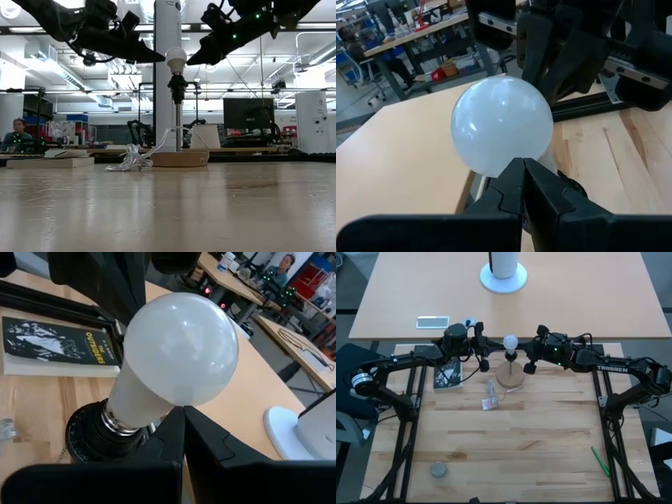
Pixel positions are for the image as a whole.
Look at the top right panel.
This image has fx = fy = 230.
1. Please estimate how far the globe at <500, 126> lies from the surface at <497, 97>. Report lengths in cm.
Approximately 1.8 centimeters
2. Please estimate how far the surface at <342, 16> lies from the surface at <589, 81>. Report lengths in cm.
Approximately 616.9 centimeters
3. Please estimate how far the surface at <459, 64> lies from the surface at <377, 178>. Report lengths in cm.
Approximately 200.8 centimeters
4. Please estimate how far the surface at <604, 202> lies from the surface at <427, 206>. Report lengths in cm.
Approximately 36.0 centimeters
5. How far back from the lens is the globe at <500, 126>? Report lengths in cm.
Approximately 12.5 centimeters
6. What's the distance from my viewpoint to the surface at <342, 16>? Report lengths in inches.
Approximately 186.5 inches
